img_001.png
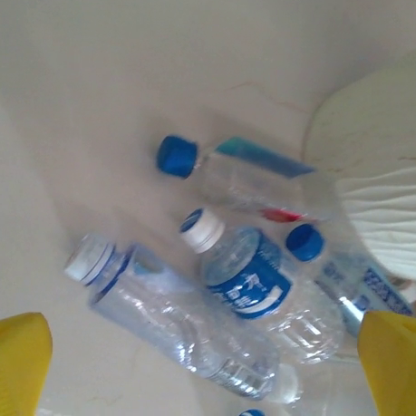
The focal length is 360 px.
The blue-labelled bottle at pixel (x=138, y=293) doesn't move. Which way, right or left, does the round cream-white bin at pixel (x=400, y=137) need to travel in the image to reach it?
Left.

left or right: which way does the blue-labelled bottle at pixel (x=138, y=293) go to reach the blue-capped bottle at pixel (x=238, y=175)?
Right.

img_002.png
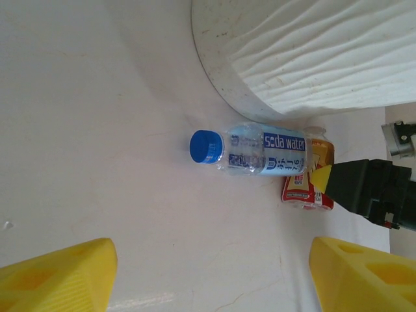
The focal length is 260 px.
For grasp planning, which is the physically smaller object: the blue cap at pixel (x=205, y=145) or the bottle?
The blue cap.

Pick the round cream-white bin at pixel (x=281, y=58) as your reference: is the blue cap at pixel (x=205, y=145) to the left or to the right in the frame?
Left.

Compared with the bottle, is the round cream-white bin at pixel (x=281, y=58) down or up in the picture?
Up.

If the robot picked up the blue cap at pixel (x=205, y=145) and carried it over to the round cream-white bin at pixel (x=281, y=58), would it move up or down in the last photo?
Up.

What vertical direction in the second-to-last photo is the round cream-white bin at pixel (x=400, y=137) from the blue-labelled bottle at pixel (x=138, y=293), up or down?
Up.

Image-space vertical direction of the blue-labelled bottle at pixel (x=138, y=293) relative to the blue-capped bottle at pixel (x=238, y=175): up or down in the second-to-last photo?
Down.

